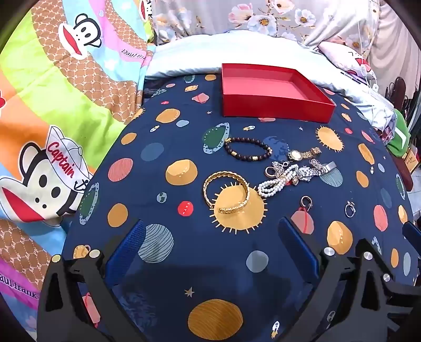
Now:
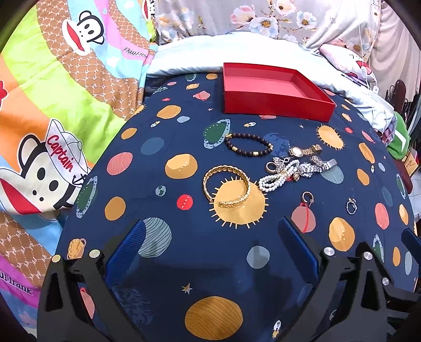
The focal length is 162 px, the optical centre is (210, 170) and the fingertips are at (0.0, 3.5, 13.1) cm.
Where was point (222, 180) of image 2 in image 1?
[221, 186]
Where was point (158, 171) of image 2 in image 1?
[159, 178]
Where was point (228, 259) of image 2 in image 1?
[228, 263]
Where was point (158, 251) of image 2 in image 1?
[160, 256]
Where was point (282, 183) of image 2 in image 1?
[281, 188]
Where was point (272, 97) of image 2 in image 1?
[271, 99]
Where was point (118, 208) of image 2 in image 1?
[120, 215]
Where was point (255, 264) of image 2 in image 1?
[254, 268]
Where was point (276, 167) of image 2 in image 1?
[275, 172]
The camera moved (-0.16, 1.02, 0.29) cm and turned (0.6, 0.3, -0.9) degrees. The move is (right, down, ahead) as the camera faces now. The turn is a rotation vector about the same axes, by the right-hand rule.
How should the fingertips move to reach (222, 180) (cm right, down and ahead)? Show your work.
Match in image 1: (221, 186)
Lens distortion: small
Corrected for the turn = (221, 186) rotated by (-0.6, -0.3, 0.9) degrees = (220, 188)
Parallax in y = 188 - 180 = 8 px, too small to triangulate
Depth by eye ≈ 20.7 cm
Right of the camera = (x - centre x) · depth / focal length = (222 - 210) · 20.7 / 162 = 1.5 cm
Down from the camera = (y - centre y) · depth / focal length = (180 - 170) · 20.7 / 162 = 1.3 cm
From the fingertips = (right, down, depth) - fingertips = (1.5, 1.3, 20.7) - (0.0, 3.5, 13.1) = (1.5, -2.2, 7.6) cm
Between the fingers? no
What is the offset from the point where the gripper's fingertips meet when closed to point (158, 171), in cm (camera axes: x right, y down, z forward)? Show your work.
Match in image 1: (159, 178)
Lens distortion: small
Corrected for the turn = (159, 178) rotated by (-0.6, -0.3, 0.9) degrees = (158, 179)
Parallax in y = 179 - 171 = 8 px, too small to triangulate
Depth by eye ≈ 21.8 cm
Right of the camera ≈ -7.2 cm
Down from the camera ≈ 0.1 cm
From the fingertips = (right, down, depth) - fingertips = (-7.2, 0.1, 21.8) - (0.0, 3.5, 13.1) = (-7.2, -3.4, 8.7) cm
Between the fingers? no
